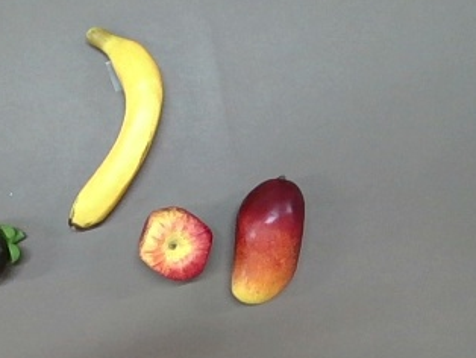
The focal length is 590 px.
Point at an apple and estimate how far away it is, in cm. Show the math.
Position in the image: (176, 237)
Opposite edges: (143, 231), (208, 255)
Size in pixels = √((208 − 143)² + (255 − 231)²) = 69 px
Actual size ≈ 6.4 cm
Depth = focal length × actual size / size in pixels = 590 × 6.4 / 69 = 54.7 cm
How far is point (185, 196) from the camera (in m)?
0.59
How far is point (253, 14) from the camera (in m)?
0.56
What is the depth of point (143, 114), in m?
0.55
